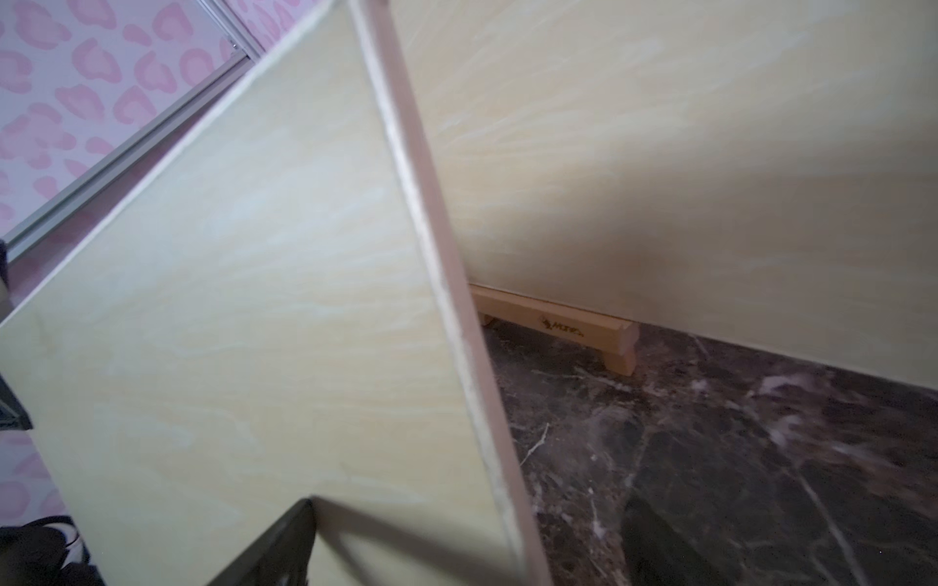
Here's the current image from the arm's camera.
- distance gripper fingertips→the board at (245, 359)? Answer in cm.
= 7.3
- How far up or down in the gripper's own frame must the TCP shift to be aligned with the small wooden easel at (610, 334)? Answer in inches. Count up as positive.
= -1.0
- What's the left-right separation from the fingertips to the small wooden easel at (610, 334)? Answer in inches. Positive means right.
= 3.4
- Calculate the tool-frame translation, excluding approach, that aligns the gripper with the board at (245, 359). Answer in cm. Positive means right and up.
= [-6.5, 3.3]
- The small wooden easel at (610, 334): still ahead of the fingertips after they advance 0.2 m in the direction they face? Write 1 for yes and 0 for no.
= 0
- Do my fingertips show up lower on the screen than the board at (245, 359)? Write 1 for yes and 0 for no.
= 1
